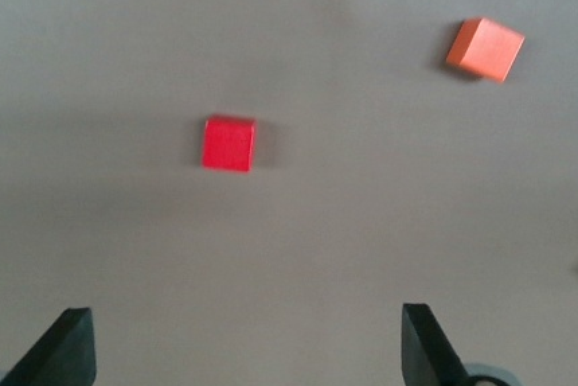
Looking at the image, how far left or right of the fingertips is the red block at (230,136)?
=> 4.4 cm to the left or so.
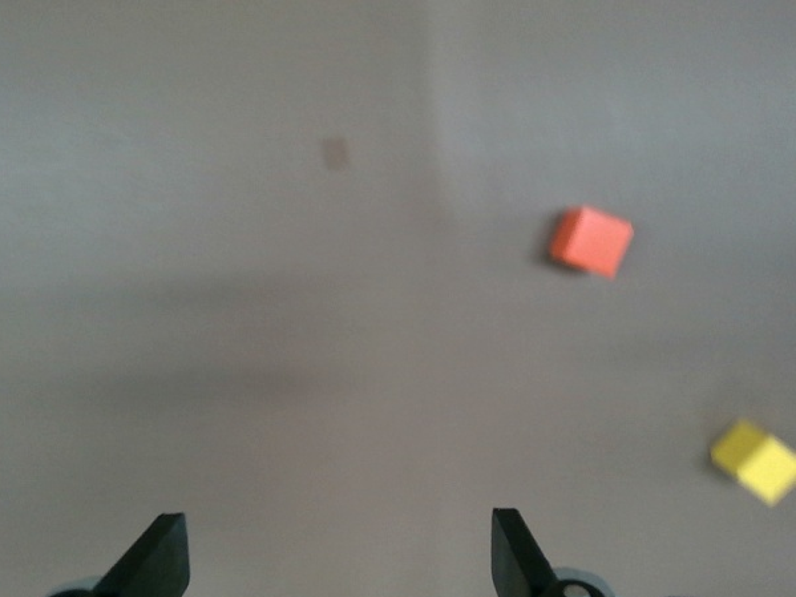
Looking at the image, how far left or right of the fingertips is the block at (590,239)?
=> 20.6 cm to the right or so.
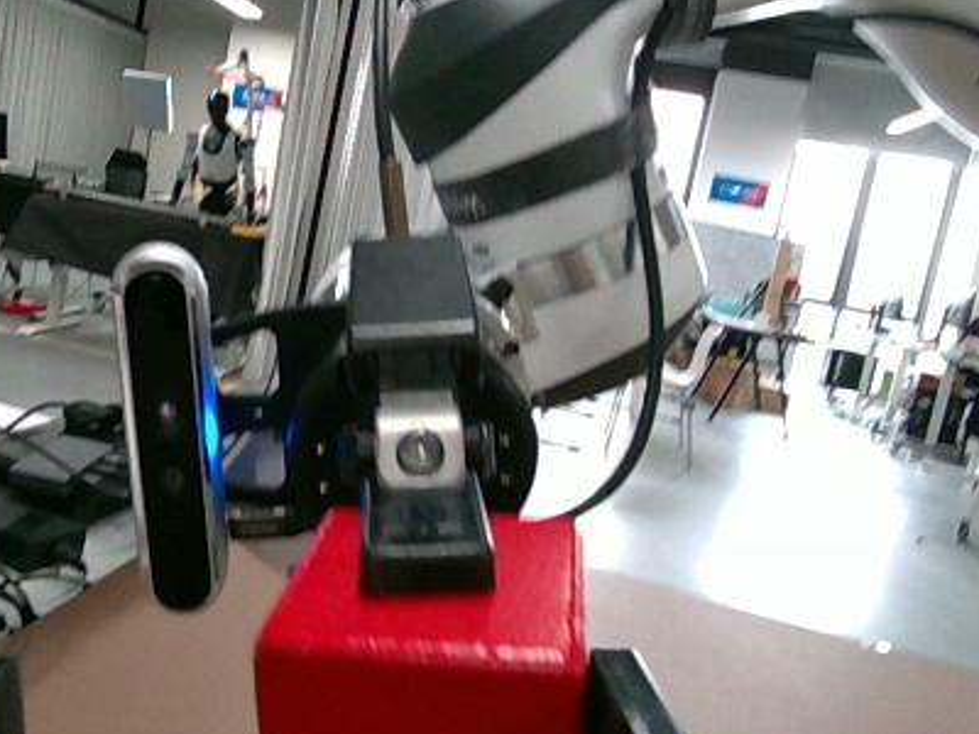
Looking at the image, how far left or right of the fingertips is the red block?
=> 1.9 cm to the right or so.
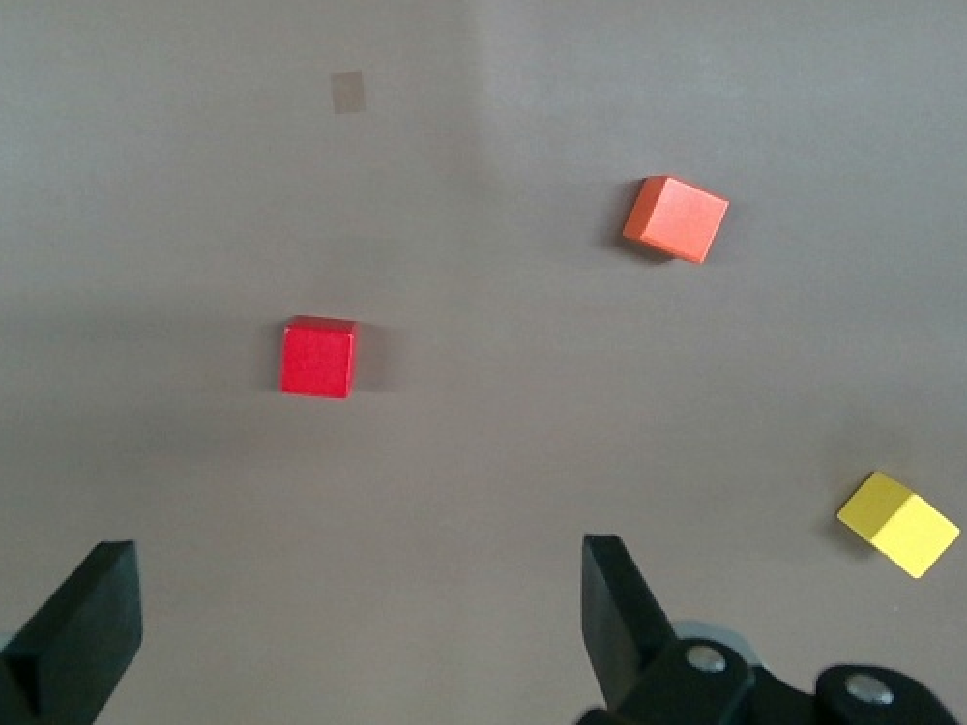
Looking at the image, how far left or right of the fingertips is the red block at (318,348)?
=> 5.8 cm to the left or so.
